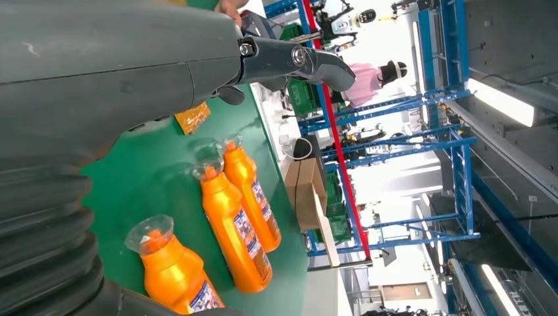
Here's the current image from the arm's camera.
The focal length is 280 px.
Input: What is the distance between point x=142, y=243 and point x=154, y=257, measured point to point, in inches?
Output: about 0.8 in
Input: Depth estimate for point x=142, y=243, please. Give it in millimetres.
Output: about 315 mm
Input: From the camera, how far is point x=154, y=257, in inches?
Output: about 12.7 in
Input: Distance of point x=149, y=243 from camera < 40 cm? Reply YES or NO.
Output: YES
